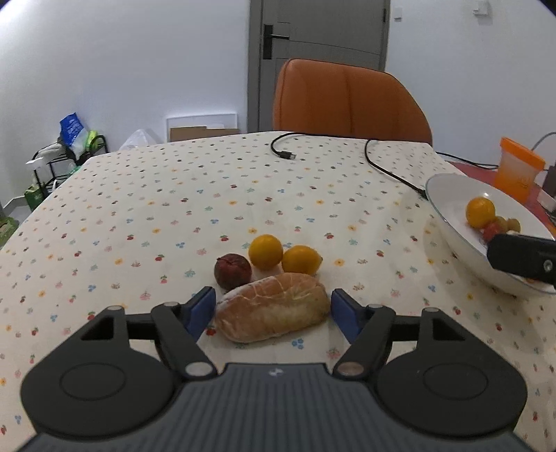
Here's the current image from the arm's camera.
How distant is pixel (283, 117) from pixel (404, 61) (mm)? 1265
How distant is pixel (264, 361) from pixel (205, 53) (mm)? 1621
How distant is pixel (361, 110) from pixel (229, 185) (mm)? 481
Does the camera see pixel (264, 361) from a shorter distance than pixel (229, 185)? yes
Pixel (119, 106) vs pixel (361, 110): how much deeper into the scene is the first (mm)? 718
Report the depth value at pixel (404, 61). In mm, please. 1129
